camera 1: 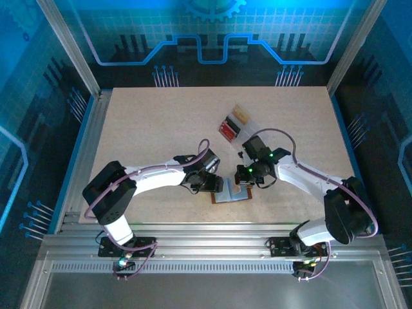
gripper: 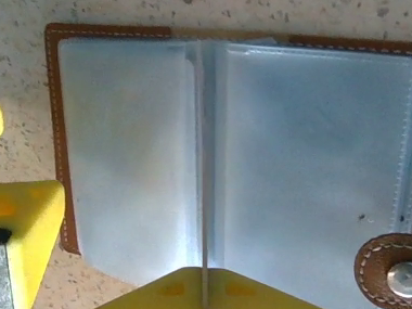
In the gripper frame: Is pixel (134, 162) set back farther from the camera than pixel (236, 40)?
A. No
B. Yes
B.
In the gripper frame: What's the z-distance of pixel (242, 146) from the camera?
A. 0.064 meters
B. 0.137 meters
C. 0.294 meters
B.
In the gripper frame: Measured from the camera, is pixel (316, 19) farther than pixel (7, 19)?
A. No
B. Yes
A.
